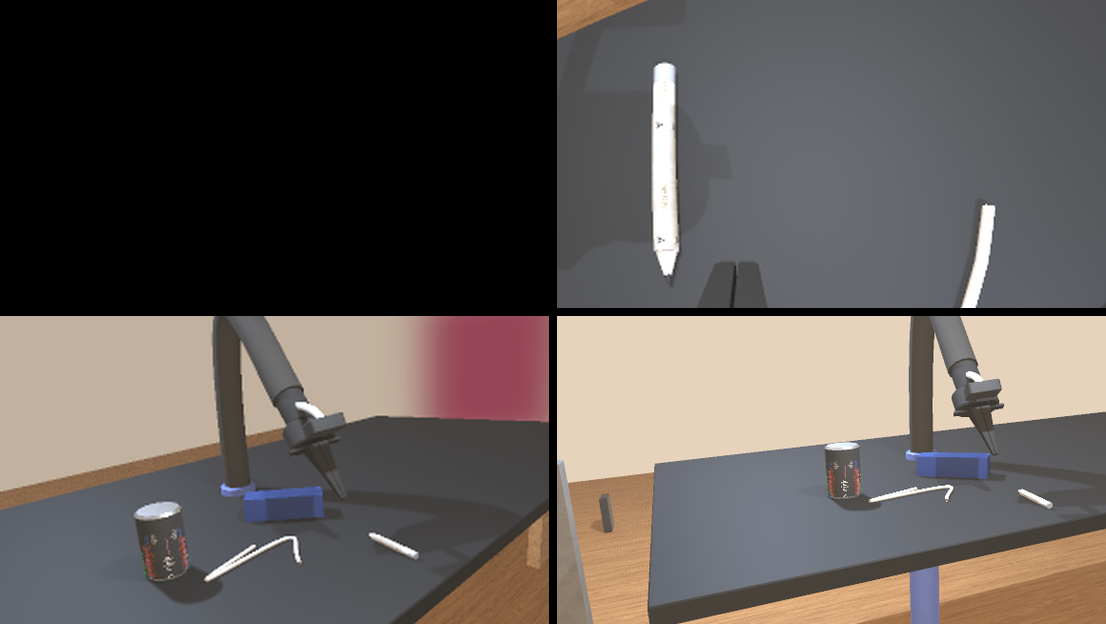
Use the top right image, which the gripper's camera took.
The approach depth from the fingertips to the marker located at (664, 168) is about 9.2 cm.
In this image, the marker located at (664, 168) sits on the gripper's left.
